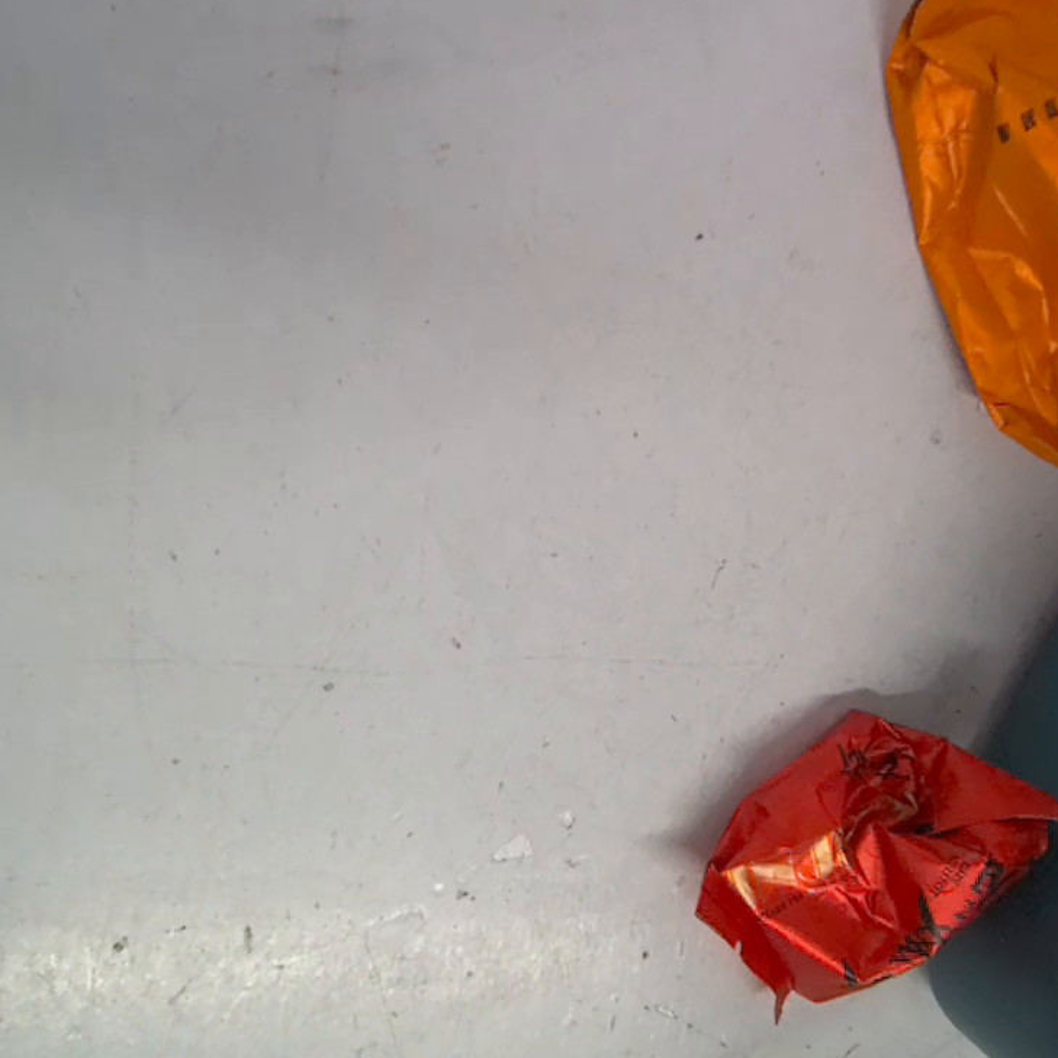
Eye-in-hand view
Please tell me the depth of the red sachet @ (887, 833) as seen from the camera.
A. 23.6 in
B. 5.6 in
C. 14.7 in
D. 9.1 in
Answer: D
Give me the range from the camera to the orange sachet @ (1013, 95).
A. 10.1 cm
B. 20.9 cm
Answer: B
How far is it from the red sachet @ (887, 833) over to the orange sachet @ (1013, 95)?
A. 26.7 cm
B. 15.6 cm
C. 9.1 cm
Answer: B
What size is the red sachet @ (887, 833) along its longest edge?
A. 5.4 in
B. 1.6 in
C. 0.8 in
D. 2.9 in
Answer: D
